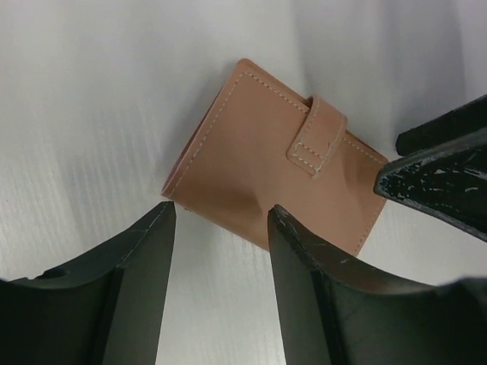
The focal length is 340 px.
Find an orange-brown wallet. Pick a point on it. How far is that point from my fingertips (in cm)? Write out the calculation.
Where the fingertips would meet: pixel (219, 213), depth ≈ 14.9 cm
Orange-brown wallet: pixel (268, 146), depth ≈ 15.8 cm
Ahead = object depth − fingertip depth = 15.8 − 14.9 = 0.9 cm
Right of the fingertips ≈ 2.3 cm
Down from the fingertips ≈ -3.1 cm
Straight-line distance = √(ahead² + right² + down²) = √(0.9² + 2.3² + (-3.1)²) = 4.0 cm
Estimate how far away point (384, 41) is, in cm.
19.2
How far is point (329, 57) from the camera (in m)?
0.184
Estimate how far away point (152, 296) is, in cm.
10.4
